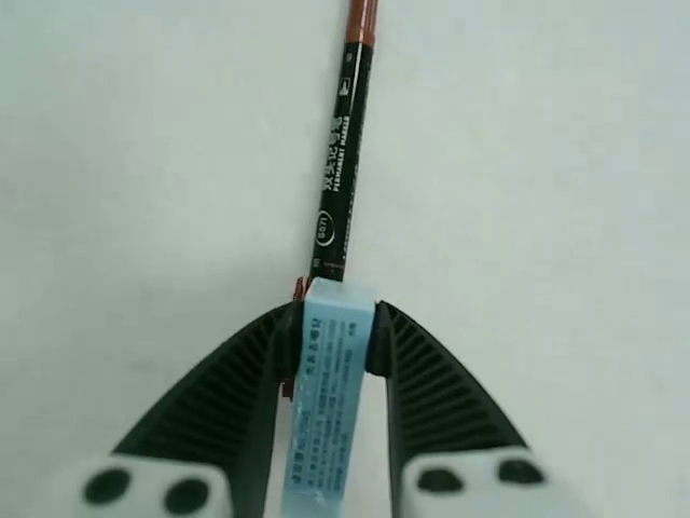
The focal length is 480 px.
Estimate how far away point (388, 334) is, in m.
0.121
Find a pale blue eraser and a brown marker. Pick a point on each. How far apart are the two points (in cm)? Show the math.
Pale blue eraser: at (326, 400), depth ≈ 13.0 cm
Brown marker: at (343, 162), depth ≈ 16.1 cm
Gap across the image ≈ 7.0 cm
Depth gap = 16.1 − 13.0 = 3.1 cm
Total distance = √(gap across the image² + depth gap²) = √(7.0² + 3.1²) = 7.7 cm
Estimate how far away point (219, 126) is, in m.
0.173
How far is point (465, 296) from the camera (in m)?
0.167
